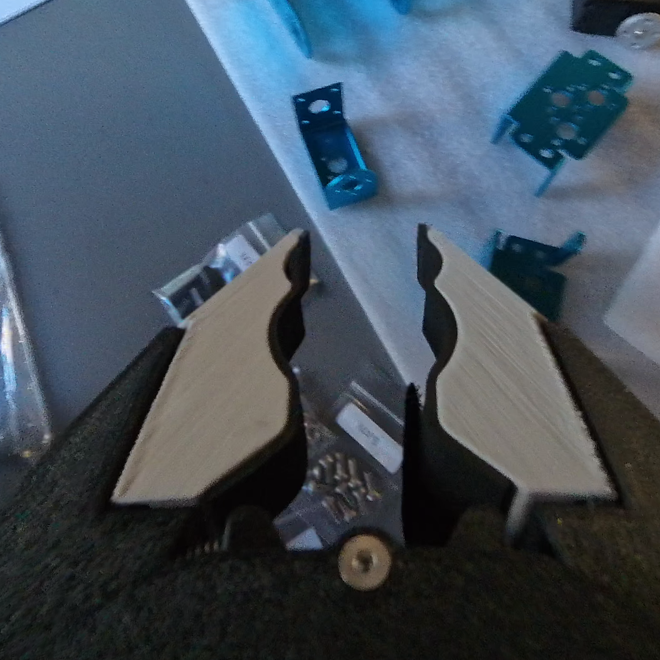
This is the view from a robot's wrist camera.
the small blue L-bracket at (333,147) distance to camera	20.0 cm
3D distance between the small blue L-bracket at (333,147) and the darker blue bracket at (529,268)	10.4 cm
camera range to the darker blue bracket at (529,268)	18.2 cm
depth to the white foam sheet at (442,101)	19.9 cm
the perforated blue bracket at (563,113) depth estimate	16.7 cm
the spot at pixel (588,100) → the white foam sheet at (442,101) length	6.4 cm
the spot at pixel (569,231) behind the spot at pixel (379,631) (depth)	13.5 cm
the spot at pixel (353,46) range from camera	20.8 cm
